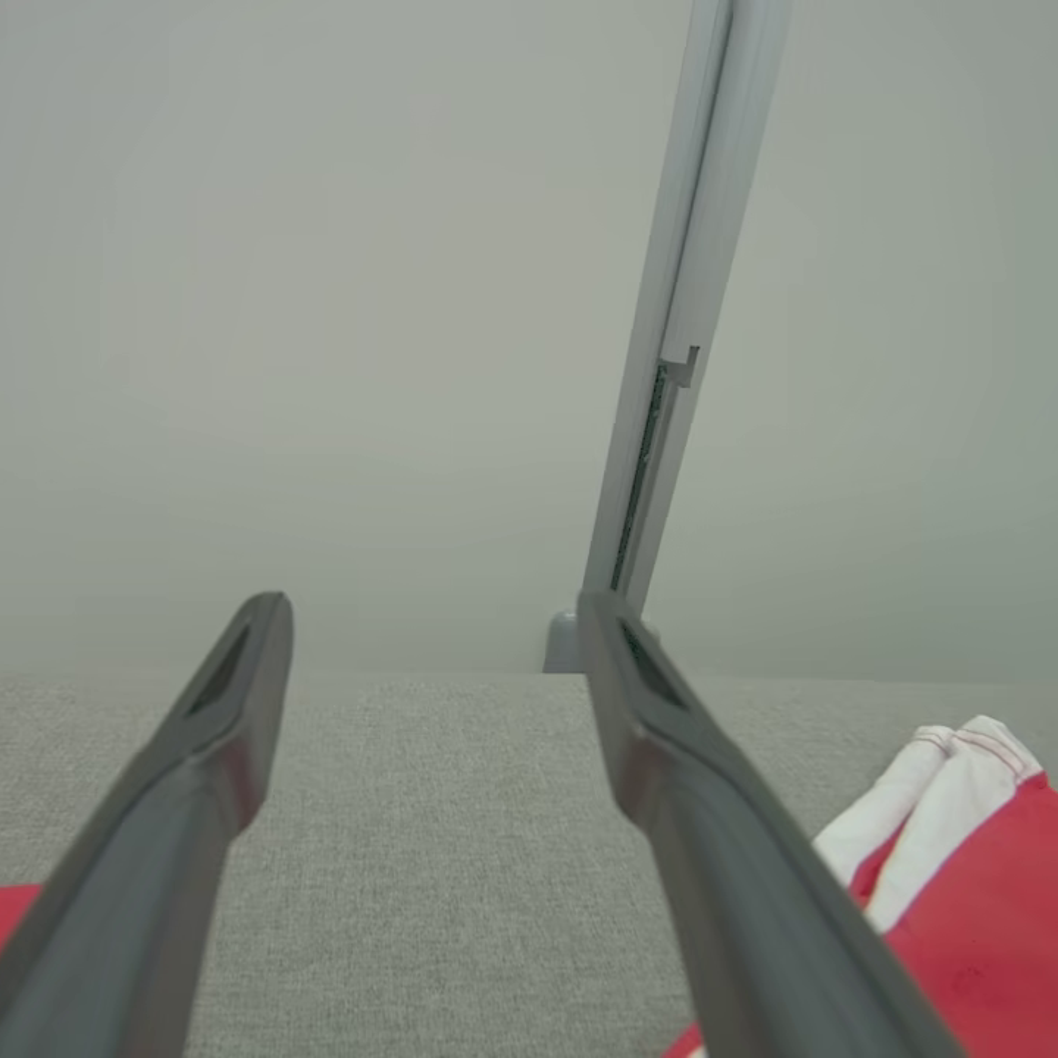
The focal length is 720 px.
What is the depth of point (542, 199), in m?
0.552
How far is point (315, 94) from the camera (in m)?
0.507
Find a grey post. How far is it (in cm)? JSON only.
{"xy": [644, 468], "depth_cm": 66.3}
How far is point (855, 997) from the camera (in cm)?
5.2
